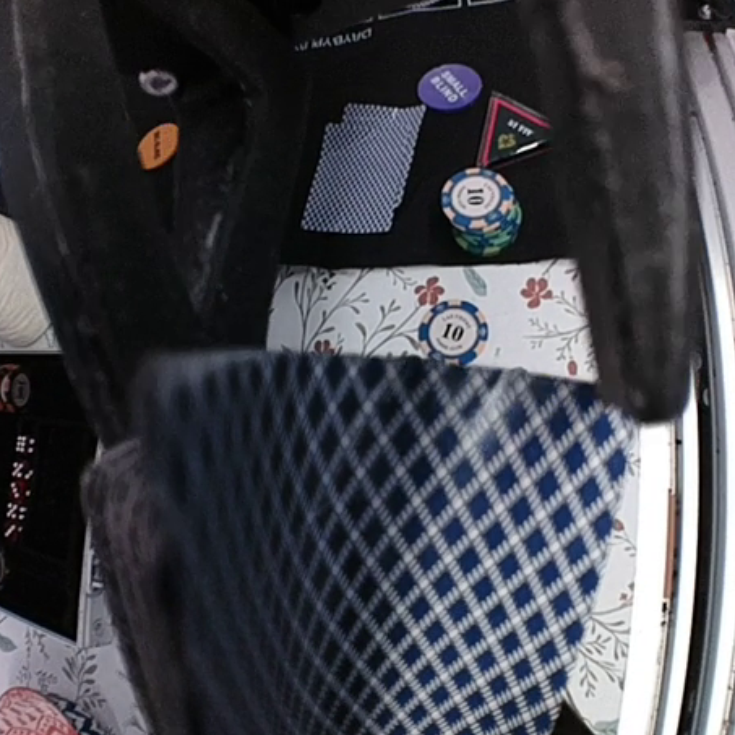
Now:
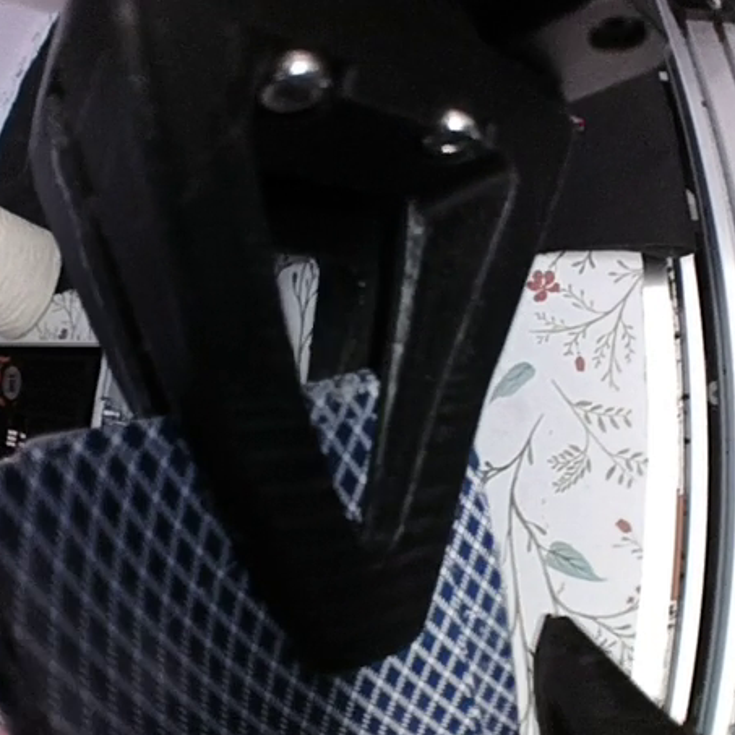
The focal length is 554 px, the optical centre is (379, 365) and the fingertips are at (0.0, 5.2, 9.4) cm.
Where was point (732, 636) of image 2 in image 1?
[724, 634]
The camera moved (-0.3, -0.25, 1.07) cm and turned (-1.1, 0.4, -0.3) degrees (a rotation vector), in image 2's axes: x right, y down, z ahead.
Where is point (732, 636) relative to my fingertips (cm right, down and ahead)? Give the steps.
In image 1: (724, 634)
Lens distortion: too large to triangulate
Estimated depth ≈ 22.0 cm
Right of the camera ≈ 18.0 cm
Down from the camera ≈ 13.9 cm
Offset = (right, down, depth) - fingertips = (18.0, 13.9, 22.0) - (0.0, 5.2, 9.4) = (18.0, 8.7, 12.6) cm
Between the fingers? no
